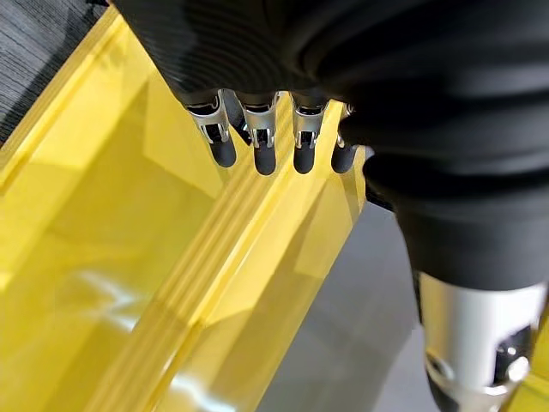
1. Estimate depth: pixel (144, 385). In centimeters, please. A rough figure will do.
I'd say 17 centimeters.
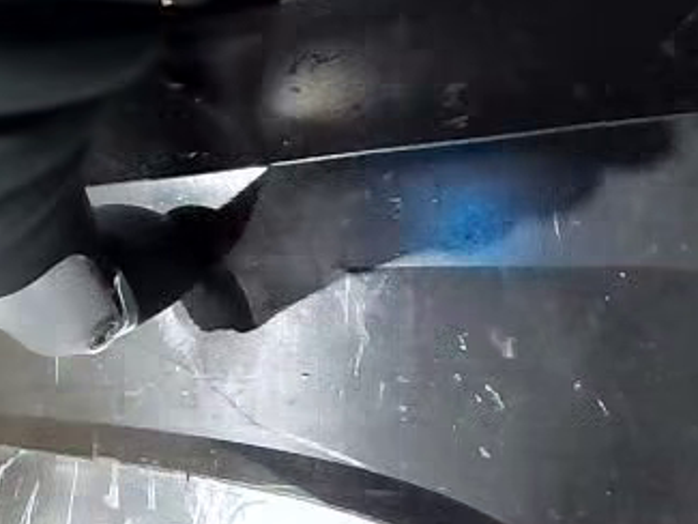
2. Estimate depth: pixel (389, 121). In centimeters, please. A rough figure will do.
I'd say 12 centimeters.
